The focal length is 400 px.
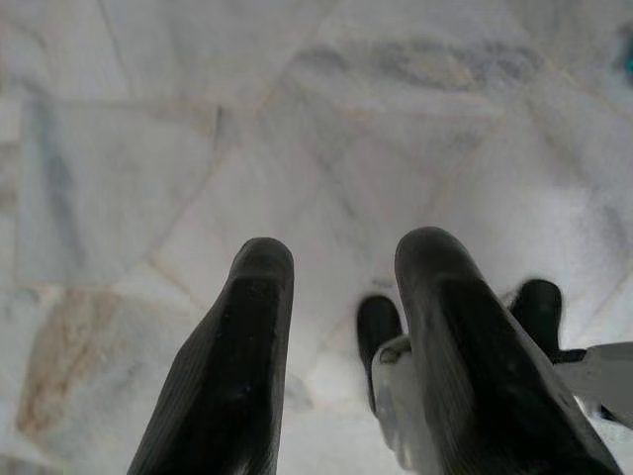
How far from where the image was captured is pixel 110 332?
2.174 feet

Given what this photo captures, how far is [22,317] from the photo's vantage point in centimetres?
67.1

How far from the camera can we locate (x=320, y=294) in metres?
0.641

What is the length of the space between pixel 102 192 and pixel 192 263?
0.196 meters

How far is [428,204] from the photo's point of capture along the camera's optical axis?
630mm

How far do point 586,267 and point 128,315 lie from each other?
2.411 feet

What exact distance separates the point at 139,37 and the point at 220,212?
0.328 m

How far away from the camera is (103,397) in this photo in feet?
2.177

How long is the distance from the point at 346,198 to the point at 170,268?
0.310 metres

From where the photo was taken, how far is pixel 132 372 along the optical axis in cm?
66.1

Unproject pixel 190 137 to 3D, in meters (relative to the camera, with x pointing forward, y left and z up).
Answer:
(0.658, 0.215, 0.167)

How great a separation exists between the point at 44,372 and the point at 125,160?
14.98 inches

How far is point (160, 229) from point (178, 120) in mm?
182

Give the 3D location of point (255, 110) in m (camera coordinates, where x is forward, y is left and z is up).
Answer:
(0.651, 0.106, 0.208)

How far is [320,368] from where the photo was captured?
64.0 cm

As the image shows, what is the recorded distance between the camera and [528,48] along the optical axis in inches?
24.43

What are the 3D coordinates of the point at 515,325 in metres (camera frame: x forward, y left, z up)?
(0.069, -0.034, -0.015)

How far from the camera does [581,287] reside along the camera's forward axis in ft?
2.025
